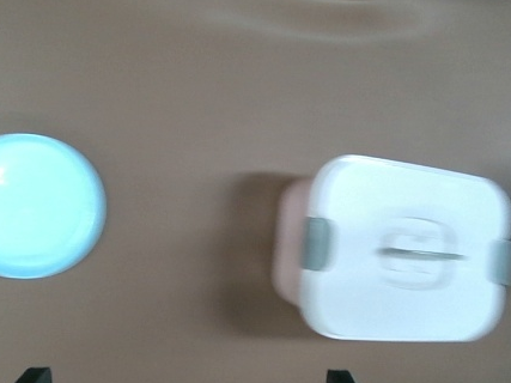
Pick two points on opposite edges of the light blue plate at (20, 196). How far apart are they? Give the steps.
Real size ≈ 18.5 cm
Opposite edges: (22, 134), (22, 278)
Apparent size = 278 − 134 = 144 px
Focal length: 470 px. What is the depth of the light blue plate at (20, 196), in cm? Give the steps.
Distance from the camera = focal length × real size / apparent size = 470 × 18.5 / 144 = 60.4 cm
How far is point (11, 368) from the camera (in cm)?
60.7
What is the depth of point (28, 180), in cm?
60.1
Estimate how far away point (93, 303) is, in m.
0.639
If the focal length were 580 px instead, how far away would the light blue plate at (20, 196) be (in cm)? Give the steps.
Distance from the camera = focal length × real size / apparent size = 580 × 18.5 / 144 = 74.5 cm
